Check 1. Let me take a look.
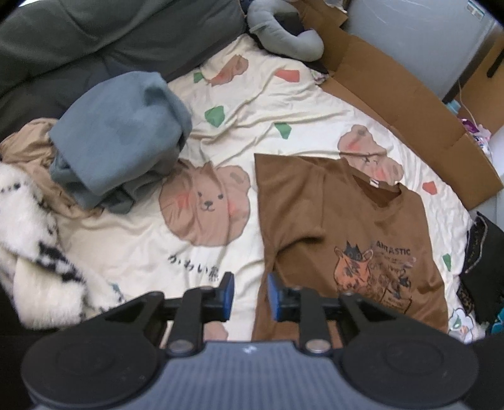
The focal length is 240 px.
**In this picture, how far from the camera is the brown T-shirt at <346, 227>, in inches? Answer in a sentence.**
The brown T-shirt at <346, 227> lies at roughly 17.2 inches from the camera.

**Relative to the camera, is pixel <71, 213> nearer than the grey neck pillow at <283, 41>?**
Yes

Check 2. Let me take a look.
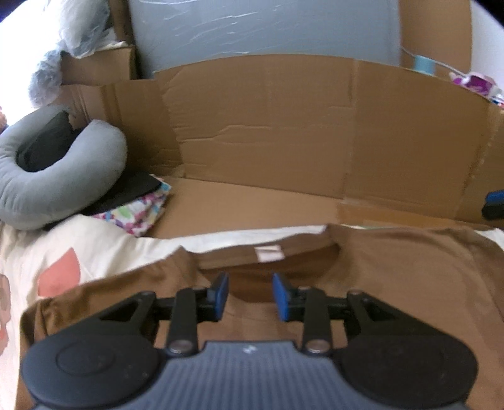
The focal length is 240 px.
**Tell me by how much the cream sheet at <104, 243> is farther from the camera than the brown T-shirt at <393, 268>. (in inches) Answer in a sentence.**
How much farther the cream sheet at <104, 243> is than the brown T-shirt at <393, 268> from the camera: 1.3 inches.

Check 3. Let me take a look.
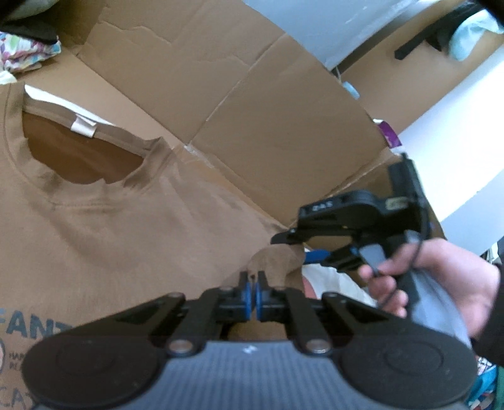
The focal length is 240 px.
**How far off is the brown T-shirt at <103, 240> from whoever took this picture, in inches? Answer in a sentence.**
The picture puts the brown T-shirt at <103, 240> at a depth of 5.7 inches.

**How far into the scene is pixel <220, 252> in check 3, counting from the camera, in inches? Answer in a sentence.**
The distance from the camera to pixel <220, 252> in check 3 is 8.9 inches.

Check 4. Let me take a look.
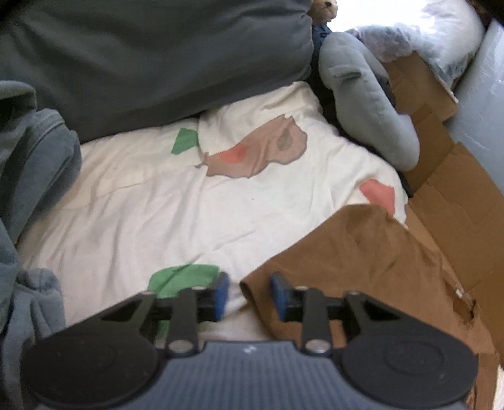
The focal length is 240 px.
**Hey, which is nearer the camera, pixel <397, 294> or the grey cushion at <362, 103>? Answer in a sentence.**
Weighing pixel <397, 294> against the grey cushion at <362, 103> for camera distance, the nearer is pixel <397, 294>.

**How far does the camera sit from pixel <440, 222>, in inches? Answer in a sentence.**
The estimated depth of pixel <440, 222> from the camera is 16.4 inches.

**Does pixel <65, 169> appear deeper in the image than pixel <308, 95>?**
No

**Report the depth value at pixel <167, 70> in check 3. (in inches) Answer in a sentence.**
The picture puts pixel <167, 70> in check 3 at a depth of 9.9 inches.

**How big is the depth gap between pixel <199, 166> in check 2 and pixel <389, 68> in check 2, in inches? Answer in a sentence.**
The depth offset of pixel <199, 166> in check 2 relative to pixel <389, 68> in check 2 is 8.4 inches.

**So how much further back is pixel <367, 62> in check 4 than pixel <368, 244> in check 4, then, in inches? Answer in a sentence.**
How much farther pixel <367, 62> in check 4 is than pixel <368, 244> in check 4 from the camera: 4.1 inches.

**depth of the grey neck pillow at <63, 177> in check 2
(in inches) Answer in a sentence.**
From the lens, the grey neck pillow at <63, 177> in check 2 is about 9.5 inches away.

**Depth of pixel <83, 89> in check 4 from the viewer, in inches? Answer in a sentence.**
Pixel <83, 89> in check 4 lies at roughly 6.3 inches from the camera.

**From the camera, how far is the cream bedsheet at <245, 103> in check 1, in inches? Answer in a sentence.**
The picture puts the cream bedsheet at <245, 103> in check 1 at a depth of 20.8 inches.

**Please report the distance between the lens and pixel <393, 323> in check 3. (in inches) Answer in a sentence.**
The distance from the camera to pixel <393, 323> in check 3 is 2.5 inches.

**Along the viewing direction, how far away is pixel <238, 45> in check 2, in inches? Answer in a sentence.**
The depth of pixel <238, 45> in check 2 is 10.6 inches.

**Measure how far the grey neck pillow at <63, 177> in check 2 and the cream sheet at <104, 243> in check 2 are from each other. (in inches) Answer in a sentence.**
Between the grey neck pillow at <63, 177> in check 2 and the cream sheet at <104, 243> in check 2, the distance is 4.7 inches.

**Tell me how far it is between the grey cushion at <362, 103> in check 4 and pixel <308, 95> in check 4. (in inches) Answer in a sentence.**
Measured in 3D, the distance from the grey cushion at <362, 103> in check 4 to pixel <308, 95> in check 4 is 3.8 inches.

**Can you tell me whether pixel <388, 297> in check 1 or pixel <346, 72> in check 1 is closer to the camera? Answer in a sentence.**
Of pixel <388, 297> in check 1 and pixel <346, 72> in check 1, the one in front from the camera's view is pixel <388, 297> in check 1.

